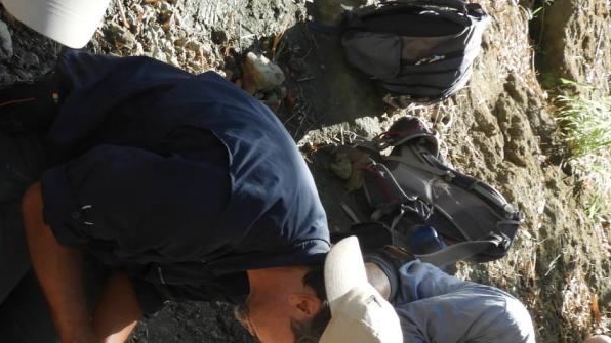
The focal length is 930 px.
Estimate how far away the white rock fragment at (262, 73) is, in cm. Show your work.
Endpoints: (242, 74), (284, 75)
Real size ≈ 18.7 cm
Size in pixels = sqrt((284 - 242)^2 + (75 - 74)^2) = 42 px
Depth = focal length * real size / size in pixels = 930 * 18.7 / 42 = 414.1 cm
